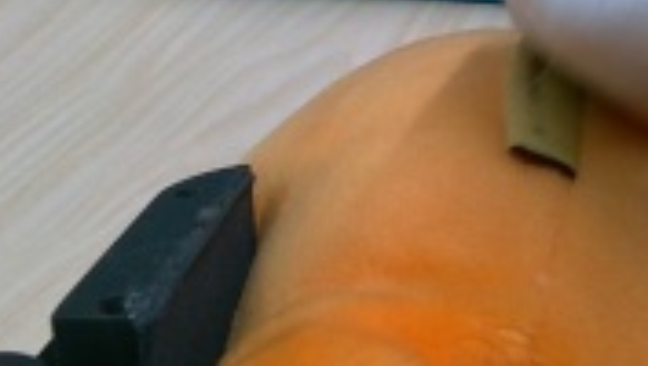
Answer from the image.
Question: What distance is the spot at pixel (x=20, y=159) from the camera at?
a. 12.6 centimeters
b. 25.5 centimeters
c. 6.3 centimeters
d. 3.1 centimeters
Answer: b

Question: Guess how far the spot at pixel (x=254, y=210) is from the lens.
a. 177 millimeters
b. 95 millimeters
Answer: b

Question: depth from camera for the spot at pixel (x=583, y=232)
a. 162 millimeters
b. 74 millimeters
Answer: b

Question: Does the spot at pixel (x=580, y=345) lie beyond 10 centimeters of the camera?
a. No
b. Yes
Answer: a

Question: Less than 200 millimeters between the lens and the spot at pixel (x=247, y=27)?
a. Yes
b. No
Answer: b

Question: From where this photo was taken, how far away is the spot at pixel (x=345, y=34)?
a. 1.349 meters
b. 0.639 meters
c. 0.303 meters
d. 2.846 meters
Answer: c

